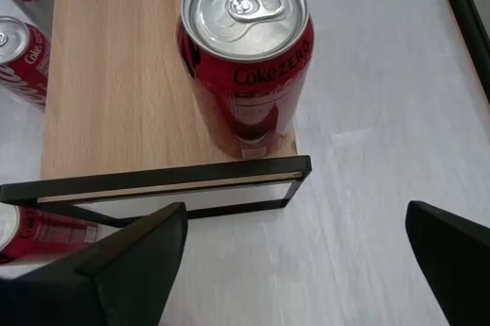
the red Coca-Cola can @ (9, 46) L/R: left
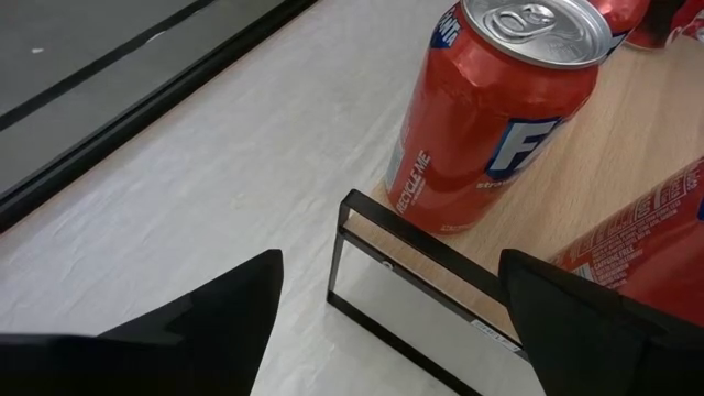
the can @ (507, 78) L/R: right
